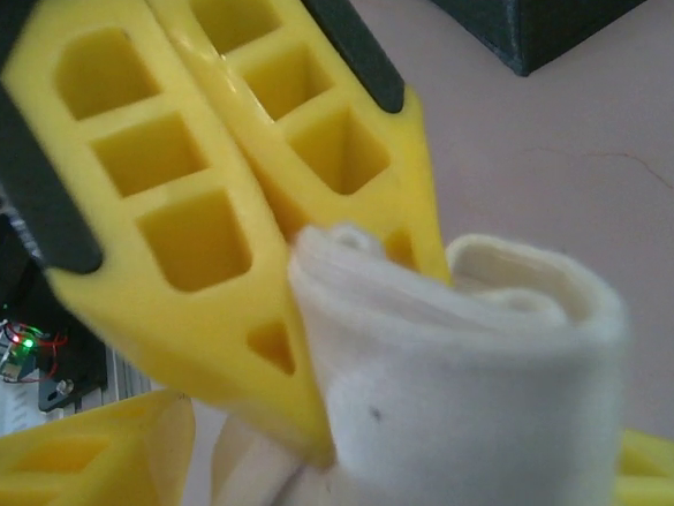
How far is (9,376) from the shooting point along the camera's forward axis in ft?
1.419

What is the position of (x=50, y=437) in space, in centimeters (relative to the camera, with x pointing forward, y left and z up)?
(7.0, 4.5, -2.9)

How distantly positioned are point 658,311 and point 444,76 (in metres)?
0.266

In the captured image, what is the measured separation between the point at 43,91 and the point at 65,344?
44.9 cm

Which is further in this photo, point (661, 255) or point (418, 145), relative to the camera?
point (661, 255)

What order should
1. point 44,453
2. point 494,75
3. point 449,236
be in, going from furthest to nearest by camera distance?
point 494,75, point 449,236, point 44,453

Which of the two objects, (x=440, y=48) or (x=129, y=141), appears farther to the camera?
(x=440, y=48)

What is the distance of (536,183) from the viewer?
33.4cm

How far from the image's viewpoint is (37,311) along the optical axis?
0.404m

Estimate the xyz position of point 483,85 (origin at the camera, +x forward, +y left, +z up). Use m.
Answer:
(0.397, -0.128, 0.147)

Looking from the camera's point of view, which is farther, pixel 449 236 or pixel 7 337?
pixel 7 337

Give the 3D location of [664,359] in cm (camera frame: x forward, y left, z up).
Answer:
(25.6, -18.4, -6.0)

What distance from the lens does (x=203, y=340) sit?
50 mm

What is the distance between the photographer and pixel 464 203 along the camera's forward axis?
349 millimetres

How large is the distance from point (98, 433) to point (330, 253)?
0.051 meters

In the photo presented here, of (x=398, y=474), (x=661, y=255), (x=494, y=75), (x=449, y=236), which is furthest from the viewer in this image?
(x=494, y=75)

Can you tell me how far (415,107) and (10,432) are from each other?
0.516 meters

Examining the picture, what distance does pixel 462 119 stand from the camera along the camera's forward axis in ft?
1.274

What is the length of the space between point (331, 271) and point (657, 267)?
0.301 metres

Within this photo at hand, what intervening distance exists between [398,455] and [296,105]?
0.162 feet

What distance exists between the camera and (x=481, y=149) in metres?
0.367

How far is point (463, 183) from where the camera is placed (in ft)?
1.174

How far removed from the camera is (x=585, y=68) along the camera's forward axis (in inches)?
14.39
